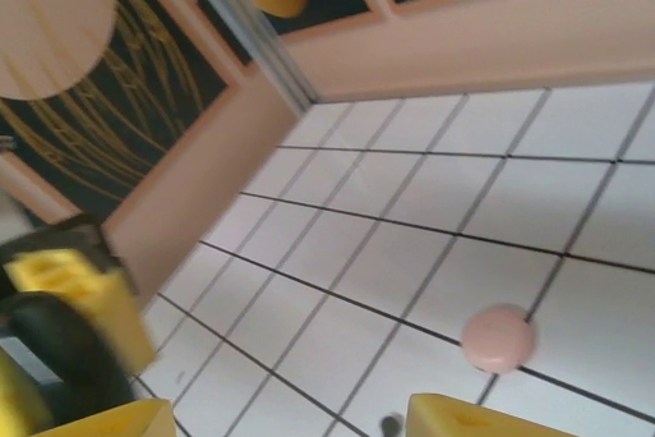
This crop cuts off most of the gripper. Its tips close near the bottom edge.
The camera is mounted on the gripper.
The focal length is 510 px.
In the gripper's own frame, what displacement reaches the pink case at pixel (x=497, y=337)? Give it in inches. 6.1 in to the right, 6.1 in down, 8.8 in forward.
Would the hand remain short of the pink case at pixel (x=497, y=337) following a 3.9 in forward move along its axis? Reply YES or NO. YES.
